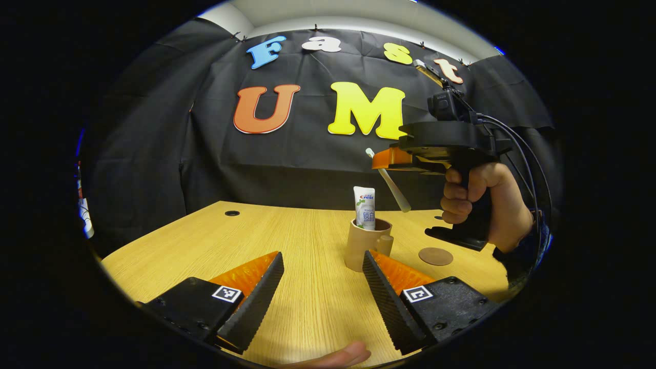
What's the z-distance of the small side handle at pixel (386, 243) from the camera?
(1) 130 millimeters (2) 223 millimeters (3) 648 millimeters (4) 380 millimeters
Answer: 2
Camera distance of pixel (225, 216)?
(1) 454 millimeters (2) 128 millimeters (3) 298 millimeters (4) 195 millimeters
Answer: 1
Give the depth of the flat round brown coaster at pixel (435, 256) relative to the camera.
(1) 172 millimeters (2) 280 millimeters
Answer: 2
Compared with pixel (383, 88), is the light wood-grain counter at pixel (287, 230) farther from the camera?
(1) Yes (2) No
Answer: 2
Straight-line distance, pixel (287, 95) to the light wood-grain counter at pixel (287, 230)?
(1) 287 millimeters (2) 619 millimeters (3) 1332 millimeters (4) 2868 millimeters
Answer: 2
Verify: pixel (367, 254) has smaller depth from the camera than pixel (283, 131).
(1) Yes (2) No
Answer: 1
